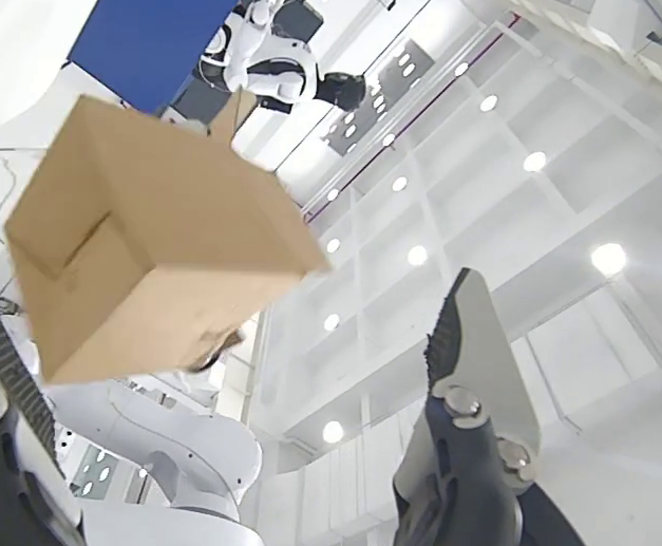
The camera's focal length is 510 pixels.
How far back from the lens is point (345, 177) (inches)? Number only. 372.8
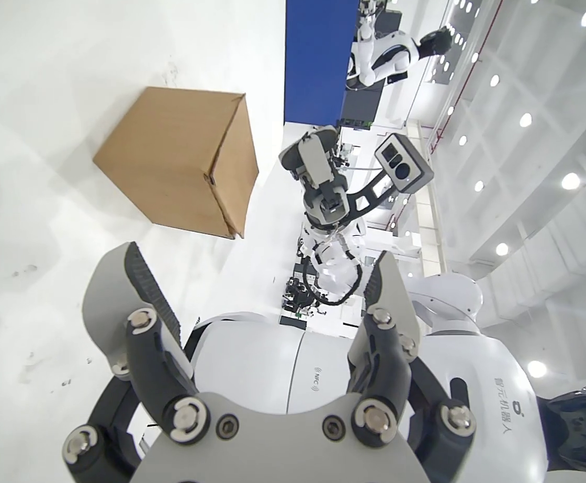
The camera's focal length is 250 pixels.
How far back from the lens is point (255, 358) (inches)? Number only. 17.4
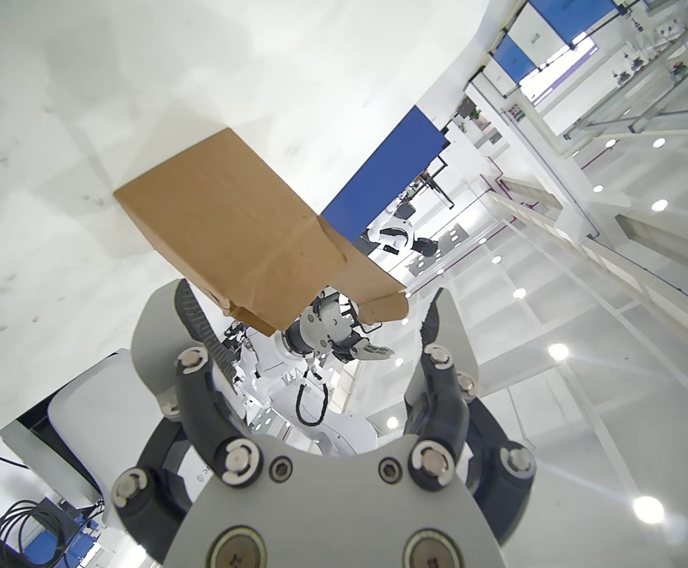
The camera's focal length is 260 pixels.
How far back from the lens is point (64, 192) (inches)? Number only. 4.1
